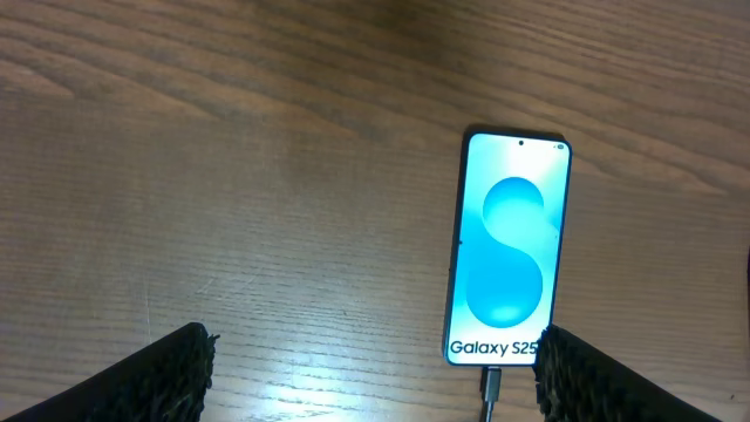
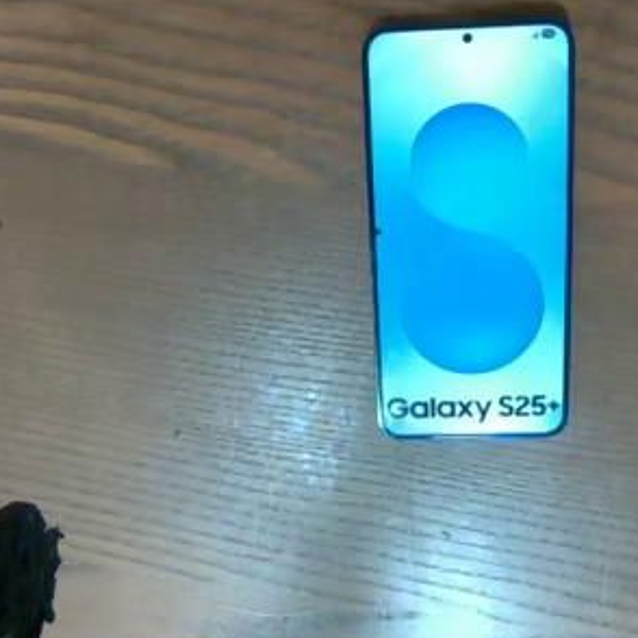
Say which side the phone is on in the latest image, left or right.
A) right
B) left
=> A) right
